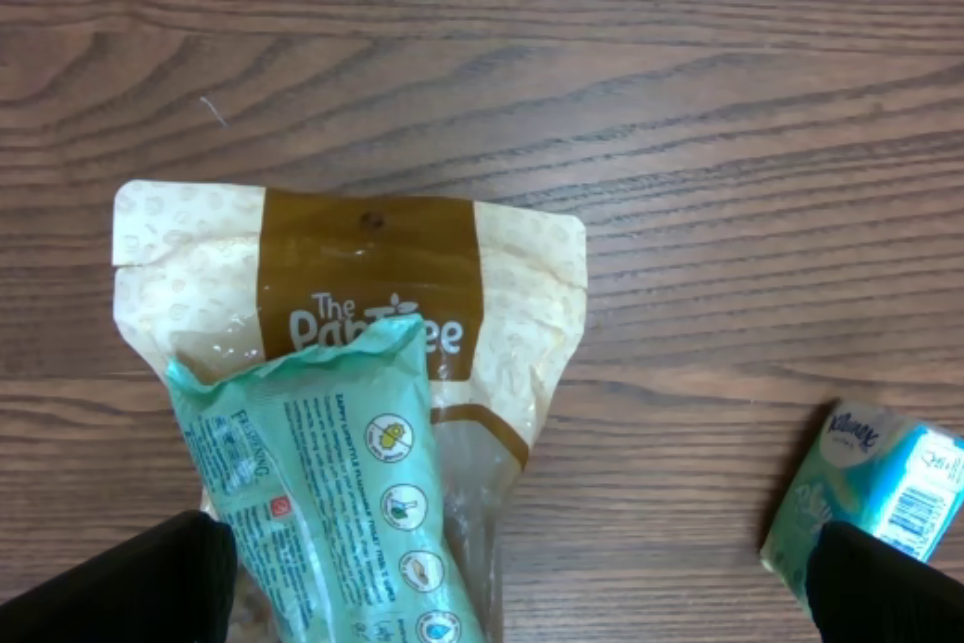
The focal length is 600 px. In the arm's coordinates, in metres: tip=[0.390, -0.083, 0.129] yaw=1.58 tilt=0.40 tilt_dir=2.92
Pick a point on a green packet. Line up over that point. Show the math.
Green packet: at (314, 451)
Spot straight below the gripper: (482, 416)
Offset right in the picture: about -0.046 m
Offset up in the picture: about -0.002 m
Picture right, in the arm's axes = (cos(yaw), sin(yaw)) = (cos(1.58), sin(1.58)) = (-0.009, 1.000)
Picture up, in the arm's axes = (-sin(yaw), cos(yaw)) = (-1.000, -0.009)
Move = offset right * picture right + offset up * picture up = -0.046 * (-0.009, 1.000) + (-0.002) * (-1.000, -0.009) = (0.002, -0.046) m
New position = tip + move = (0.390, -0.083) + (0.002, -0.046) = (0.392, -0.129) m
Length of the move = sqrt(0.002^2 + (-0.046)^2) = 0.046 m
Lined up already (within 0.02 m)? 0.046 >= 0.02, so no
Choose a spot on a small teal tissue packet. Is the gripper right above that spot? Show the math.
Small teal tissue packet: at (887, 475)
Spot straight below the gripper: (482, 416)
Offset right in the picture: about 0.131 m
Offset up in the picture: about -0.017 m
Picture right, in the arm's axes = (cos(yaw), sin(yaw)) = (cos(1.58), sin(1.58)) = (-0.009, 1.000)
Picture up, in the arm's axes = (-sin(yaw), cos(yaw)) = (-1.000, -0.009)
Move = offset right * picture right + offset up * picture up = 0.131 * (-0.009, 1.000) + (-0.017) * (-1.000, -0.009) = (0.016, 0.131) m
New position = tip + move = (0.390, -0.083) + (0.016, 0.131) = (0.406, 0.048) m
Length of the move = sqrt(0.016^2 + 0.131^2) = 0.132 m
Lined up (within 0.02 m)? 0.132 >= 0.02, so no
